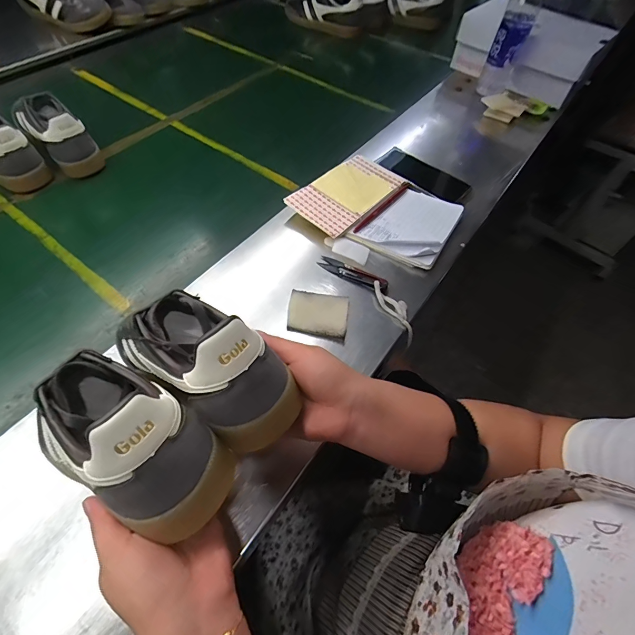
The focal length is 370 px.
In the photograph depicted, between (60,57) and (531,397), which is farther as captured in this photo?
(531,397)

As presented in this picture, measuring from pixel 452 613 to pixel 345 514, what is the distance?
31.9 centimetres

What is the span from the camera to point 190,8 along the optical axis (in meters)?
1.051

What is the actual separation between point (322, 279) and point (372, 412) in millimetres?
256

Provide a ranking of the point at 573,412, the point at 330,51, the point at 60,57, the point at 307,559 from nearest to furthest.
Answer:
the point at 307,559, the point at 60,57, the point at 330,51, the point at 573,412

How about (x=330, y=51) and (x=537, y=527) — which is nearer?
(x=537, y=527)

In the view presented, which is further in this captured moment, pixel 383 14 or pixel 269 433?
pixel 383 14

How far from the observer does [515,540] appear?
9.01 inches

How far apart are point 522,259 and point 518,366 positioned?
451mm

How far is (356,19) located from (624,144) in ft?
2.949

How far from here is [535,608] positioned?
0.657 ft

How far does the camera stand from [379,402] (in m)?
0.289

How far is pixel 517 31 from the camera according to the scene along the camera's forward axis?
73.5 cm

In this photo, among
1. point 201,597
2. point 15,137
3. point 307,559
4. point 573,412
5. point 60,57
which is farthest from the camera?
point 573,412

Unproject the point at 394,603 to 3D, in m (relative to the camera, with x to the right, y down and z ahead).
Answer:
(0.070, 0.261, 0.335)

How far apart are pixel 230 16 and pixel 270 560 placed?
4.382 ft

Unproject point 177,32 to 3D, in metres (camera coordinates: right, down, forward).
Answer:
(-0.409, -0.835, 1.075)

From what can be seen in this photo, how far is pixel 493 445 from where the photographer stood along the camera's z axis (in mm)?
309

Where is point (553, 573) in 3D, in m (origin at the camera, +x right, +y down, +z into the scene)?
(0.131, 0.142, 0.204)

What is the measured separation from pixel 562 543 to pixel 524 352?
1.217 m

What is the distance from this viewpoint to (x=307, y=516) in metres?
0.520

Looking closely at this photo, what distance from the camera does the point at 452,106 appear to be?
80.4 centimetres

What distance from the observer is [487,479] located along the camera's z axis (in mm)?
298
